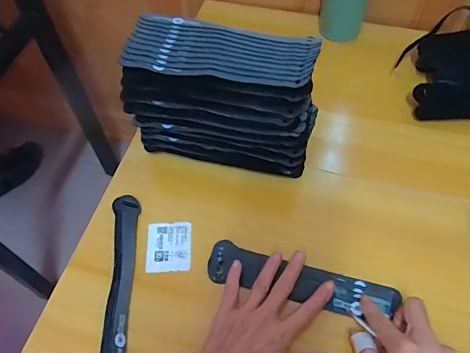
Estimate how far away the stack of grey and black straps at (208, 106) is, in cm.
48.2
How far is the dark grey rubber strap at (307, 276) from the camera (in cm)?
43.6
